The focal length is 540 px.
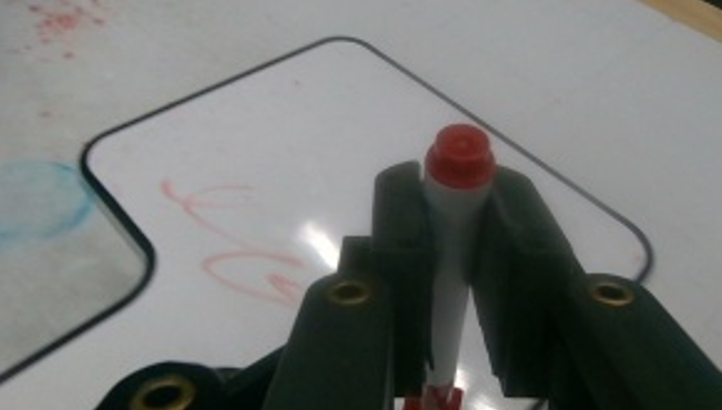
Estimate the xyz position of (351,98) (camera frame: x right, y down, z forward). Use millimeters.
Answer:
(-4, -54, 272)

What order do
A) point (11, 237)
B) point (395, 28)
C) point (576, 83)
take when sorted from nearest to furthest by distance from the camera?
point (11, 237) < point (576, 83) < point (395, 28)

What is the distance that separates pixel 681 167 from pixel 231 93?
0.747 ft

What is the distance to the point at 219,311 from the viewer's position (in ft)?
0.63

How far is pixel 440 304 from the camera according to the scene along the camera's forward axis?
4.05 inches

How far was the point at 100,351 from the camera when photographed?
180mm

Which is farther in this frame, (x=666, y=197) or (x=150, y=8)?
(x=150, y=8)

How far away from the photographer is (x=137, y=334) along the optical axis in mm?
184

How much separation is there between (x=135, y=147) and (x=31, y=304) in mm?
76

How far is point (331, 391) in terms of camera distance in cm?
5.8

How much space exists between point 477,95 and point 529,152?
0.05 meters

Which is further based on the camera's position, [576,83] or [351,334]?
[576,83]

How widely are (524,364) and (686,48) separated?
34.1 centimetres

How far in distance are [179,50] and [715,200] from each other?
28.2 centimetres

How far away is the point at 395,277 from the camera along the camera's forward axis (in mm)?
79

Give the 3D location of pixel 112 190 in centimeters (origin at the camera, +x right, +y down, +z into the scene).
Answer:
(-9.9, -0.6, 22.3)

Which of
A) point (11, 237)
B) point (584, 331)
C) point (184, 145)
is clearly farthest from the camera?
point (184, 145)

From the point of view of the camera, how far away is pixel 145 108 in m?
0.26

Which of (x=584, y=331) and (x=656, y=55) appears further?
(x=656, y=55)

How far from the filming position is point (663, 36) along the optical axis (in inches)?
13.50

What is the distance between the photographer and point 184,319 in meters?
0.19

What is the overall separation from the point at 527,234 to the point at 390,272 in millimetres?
21

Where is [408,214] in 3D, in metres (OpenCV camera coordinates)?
(0.008, 0.002, 0.087)
